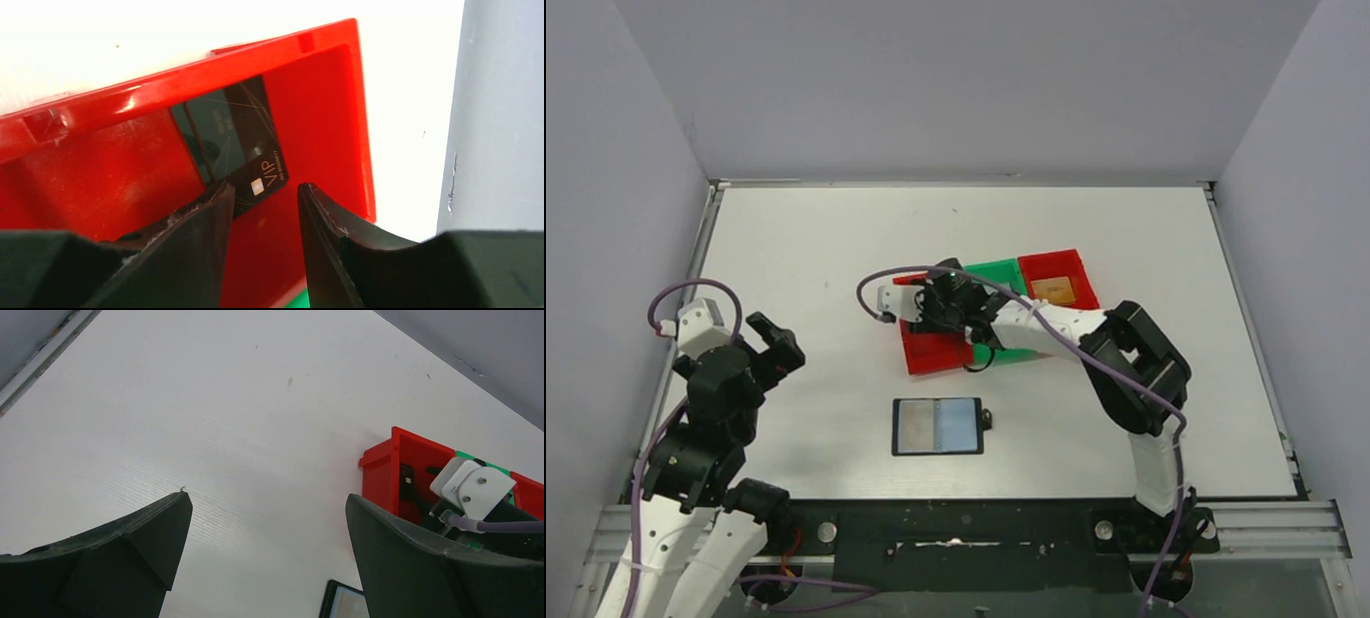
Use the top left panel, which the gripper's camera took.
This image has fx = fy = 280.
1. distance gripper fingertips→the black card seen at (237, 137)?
Approx. 4.7 cm
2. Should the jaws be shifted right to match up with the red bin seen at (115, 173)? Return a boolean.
False
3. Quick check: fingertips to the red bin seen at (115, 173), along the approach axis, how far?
Approx. 0.5 cm
